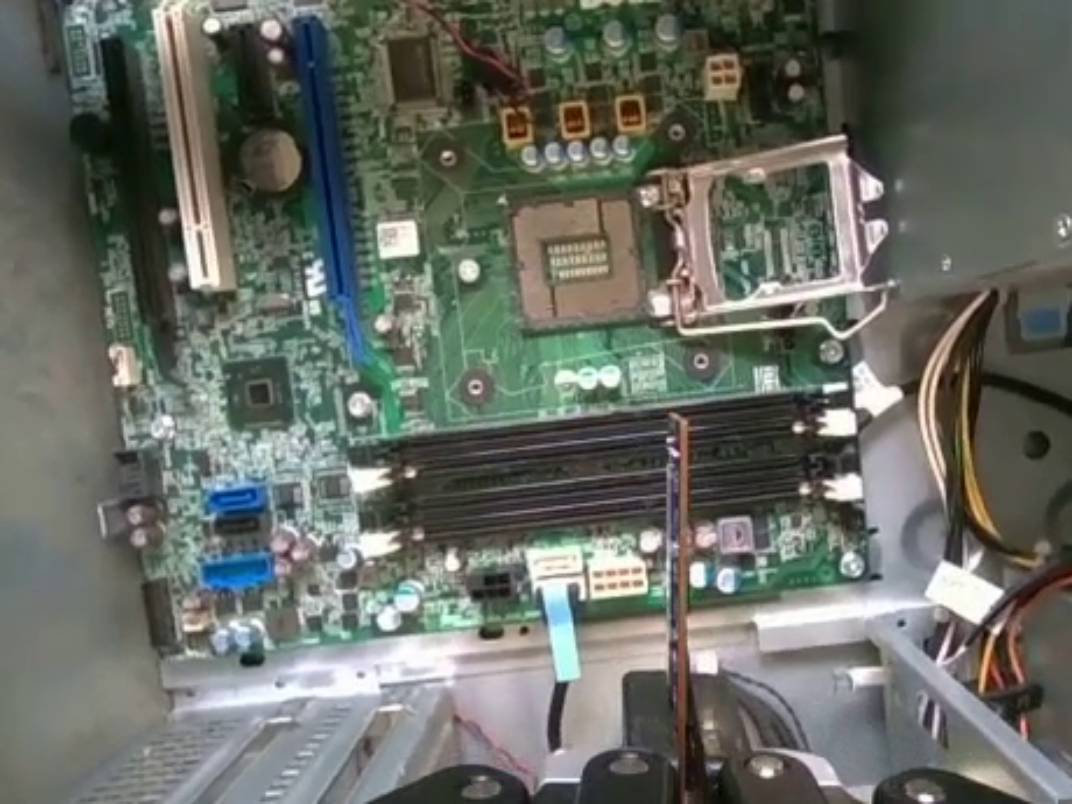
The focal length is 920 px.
Can the hand, opened 2.8 cm, get around the processor socket? (yes/no)
Answer:
no
Kindly provide the distance between the processor socket at [576, 262] and the motherboard at [450, 231]. Give it in centimetres.
Answer:
Roughly 4.2 cm.
Estimate the camera's range to the processor socket. Give it in centimetres.
Answer:
The processor socket sits about 29.9 cm away.
